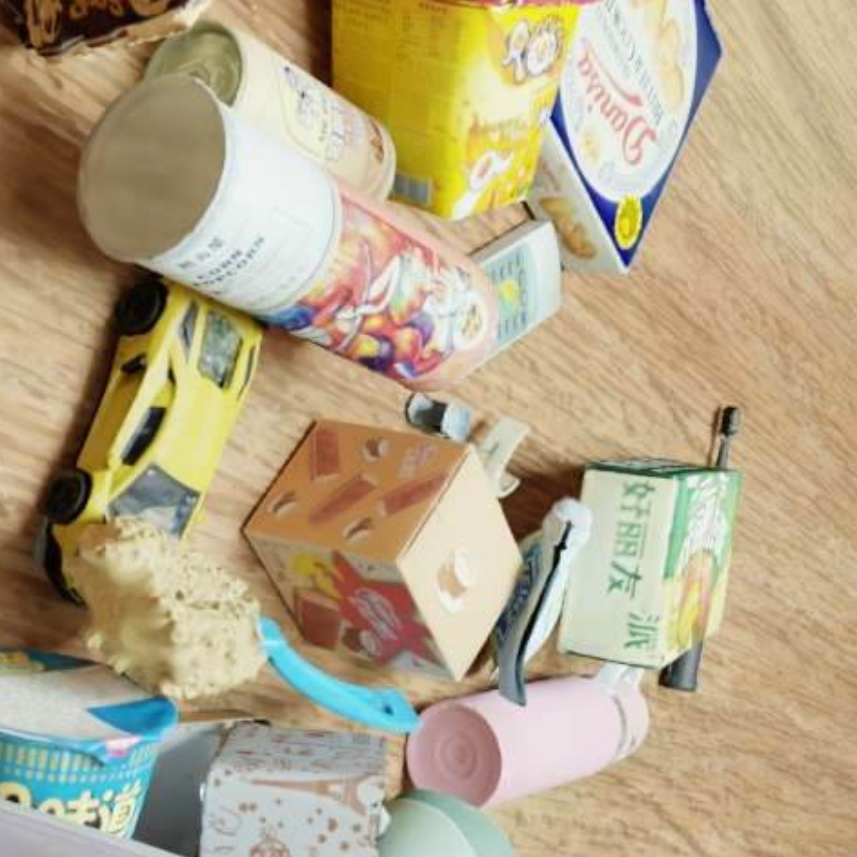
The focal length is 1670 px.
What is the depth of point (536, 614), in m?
0.892
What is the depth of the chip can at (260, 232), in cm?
69.6
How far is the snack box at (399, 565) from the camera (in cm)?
81.8
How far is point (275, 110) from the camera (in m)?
0.694
